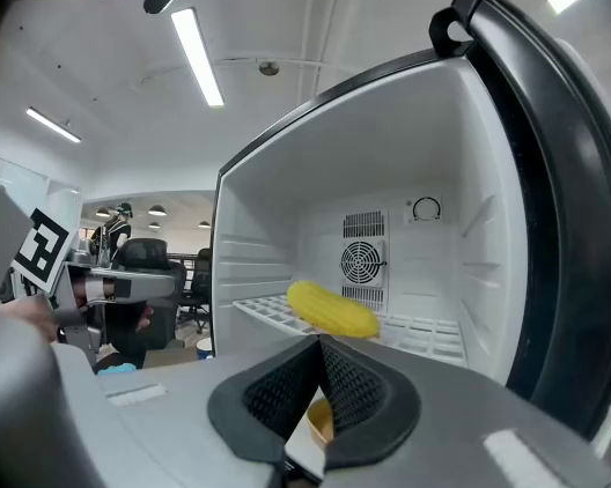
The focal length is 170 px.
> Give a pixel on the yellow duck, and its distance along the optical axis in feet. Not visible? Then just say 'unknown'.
unknown
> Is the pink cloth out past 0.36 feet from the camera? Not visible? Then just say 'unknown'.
unknown
> Is the corn more distant from the camera than 1.2 feet? Not visible? Then just say 'unknown'.
no
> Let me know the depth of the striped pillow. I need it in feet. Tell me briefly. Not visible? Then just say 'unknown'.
unknown
